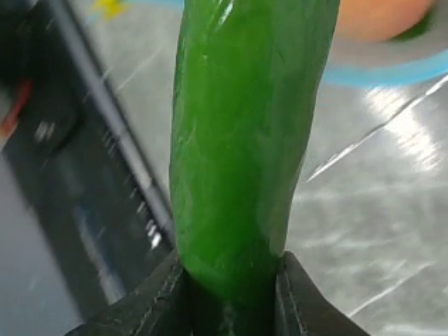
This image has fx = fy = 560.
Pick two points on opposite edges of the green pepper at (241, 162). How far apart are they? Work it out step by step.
True size ≈ 2.7 cm
Edges: (171, 153), (299, 170)
Size in pixels = √((299 - 171)² + (170 - 153)²) = 129 px
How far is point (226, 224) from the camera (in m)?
0.12
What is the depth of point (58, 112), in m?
0.46
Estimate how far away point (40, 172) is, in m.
0.48
